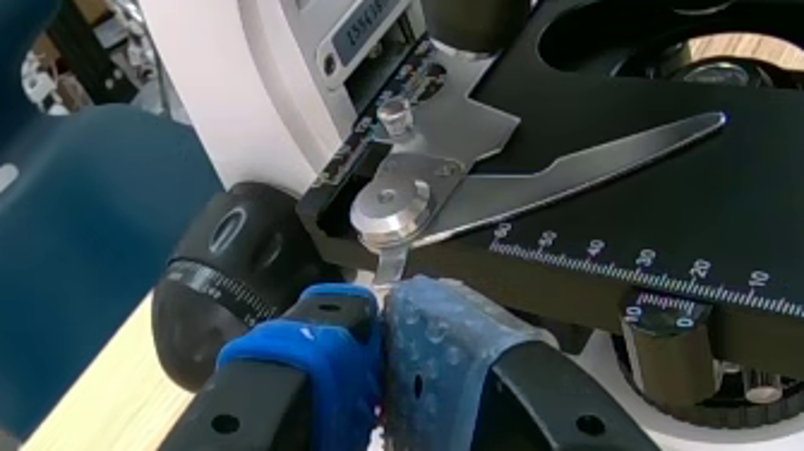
(1) Before I do anything, I need to know how wide the black knob located at column 666, row 329 is.
A. 29 mm
B. 14 mm
Solution: B
(2) How far does the black knob located at column 666, row 329 lie from the point of view of this shot?
A. 162 mm
B. 97 mm
C. 270 mm
Solution: A
